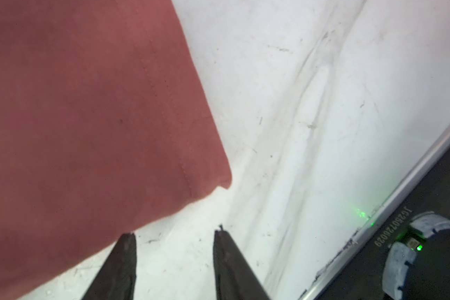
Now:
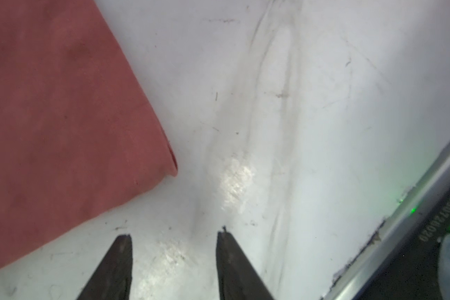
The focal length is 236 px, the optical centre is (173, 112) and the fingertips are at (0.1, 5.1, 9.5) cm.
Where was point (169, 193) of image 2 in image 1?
[205, 209]
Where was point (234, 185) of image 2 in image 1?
[260, 202]
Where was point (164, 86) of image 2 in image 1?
[217, 104]
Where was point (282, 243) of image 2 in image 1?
[287, 250]
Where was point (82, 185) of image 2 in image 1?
[131, 195]
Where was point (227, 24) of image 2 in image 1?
[282, 53]
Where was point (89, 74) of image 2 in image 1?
[152, 76]
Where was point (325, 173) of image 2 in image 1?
[328, 194]
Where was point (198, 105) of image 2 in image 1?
[244, 127]
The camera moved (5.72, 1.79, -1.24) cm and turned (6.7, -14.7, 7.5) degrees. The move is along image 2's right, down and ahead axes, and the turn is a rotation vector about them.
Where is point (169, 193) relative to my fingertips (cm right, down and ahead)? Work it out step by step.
Same point in image 1: (205, 209)
Lens distortion: small
Corrected for the turn = (205, 209) rotated by (-6.7, 14.7, -7.5) degrees = (291, 243)
Shift in x = 291 - 169 = 122 px
Pixels from centre = 291 - 173 = 118 px
Depth = (focal length · move right - pixels from centre · move ahead) / shift = (236 · 5.72 - 118 · (-1.24)) / 122 = (1349.92 - (-146.32)) / 122 = 1496.24 / 122 = 12.3 cm
Right of the camera ≈ -0.2 cm
Down from the camera ≈ 4.0 cm
From the fingertips = (right, down, depth) - fingertips = (-0.2, 4.0, 12.3) - (0.1, 5.1, 9.5) = (-0.3, -1.1, 2.8) cm
Between the fingers? no
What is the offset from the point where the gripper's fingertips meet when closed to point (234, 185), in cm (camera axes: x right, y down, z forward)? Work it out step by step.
Same point in image 1: (260, 202)
Lens distortion: small
Corrected for the turn = (260, 202) rotated by (-6.7, 14.7, -7.5) degrees = (362, 233)
Shift in x = 362 - 234 = 128 px
Pixels from centre = 362 - 173 = 189 px
Depth = (focal length · move right - pixels from centre · move ahead) / shift = (236 · 5.72 - 189 · (-1.24)) / 128 = (1349.92 - (-234.36)) / 128 = 1584.28 / 128 = 12.4 cm
Right of the camera ≈ 3.2 cm
Down from the camera ≈ 3.6 cm
From the fingertips = (right, down, depth) - fingertips = (3.2, 3.6, 12.4) - (0.1, 5.1, 9.5) = (3.1, -1.5, 2.9) cm
Between the fingers? no
